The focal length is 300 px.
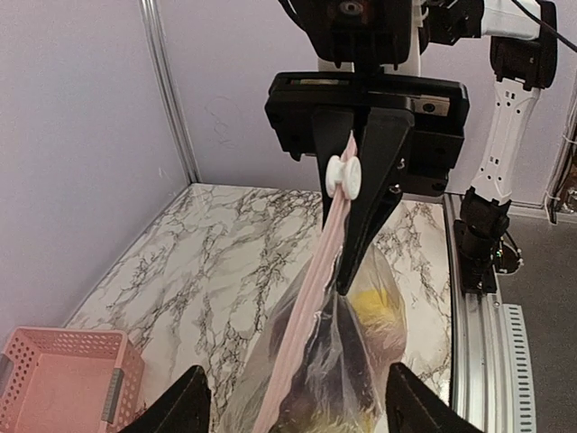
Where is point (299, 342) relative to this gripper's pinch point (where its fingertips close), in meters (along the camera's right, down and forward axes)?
(0.001, -0.012, 0.006)

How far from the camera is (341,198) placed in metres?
0.11

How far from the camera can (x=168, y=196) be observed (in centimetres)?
82.2

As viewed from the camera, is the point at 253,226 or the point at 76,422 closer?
the point at 76,422

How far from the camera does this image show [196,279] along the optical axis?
0.57 metres

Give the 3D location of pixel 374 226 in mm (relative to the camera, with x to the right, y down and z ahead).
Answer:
(40, 2, 149)

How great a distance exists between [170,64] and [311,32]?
0.80 meters

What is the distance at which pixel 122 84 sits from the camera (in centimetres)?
60.7

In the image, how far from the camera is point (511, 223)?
1.897 ft

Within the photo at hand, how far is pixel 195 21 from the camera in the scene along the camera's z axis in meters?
0.62

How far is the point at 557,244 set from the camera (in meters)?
0.50

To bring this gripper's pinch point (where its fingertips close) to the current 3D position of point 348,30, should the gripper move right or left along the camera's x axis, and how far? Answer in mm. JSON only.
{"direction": "right", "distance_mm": 17}

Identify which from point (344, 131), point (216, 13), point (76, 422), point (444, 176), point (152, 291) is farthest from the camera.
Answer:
point (216, 13)

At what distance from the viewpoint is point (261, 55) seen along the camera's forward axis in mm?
633

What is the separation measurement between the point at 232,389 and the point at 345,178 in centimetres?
39.3

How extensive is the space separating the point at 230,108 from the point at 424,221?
0.55m

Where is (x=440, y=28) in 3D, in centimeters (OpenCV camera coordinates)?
(10.4, -13.7, 16.8)

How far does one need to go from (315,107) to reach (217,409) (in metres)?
0.41

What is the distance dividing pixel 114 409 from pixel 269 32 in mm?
754

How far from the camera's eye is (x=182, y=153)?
0.85 meters

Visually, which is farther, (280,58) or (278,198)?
(278,198)

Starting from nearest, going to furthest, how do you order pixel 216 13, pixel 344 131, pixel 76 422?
pixel 344 131 → pixel 76 422 → pixel 216 13

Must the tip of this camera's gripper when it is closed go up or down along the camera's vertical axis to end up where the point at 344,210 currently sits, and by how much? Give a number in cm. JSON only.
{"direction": "up", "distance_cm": 5.8}

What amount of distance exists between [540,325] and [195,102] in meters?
0.93

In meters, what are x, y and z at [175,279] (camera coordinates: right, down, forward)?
(-0.240, 0.115, 0.576)

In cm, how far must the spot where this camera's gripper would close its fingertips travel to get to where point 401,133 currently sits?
10.2
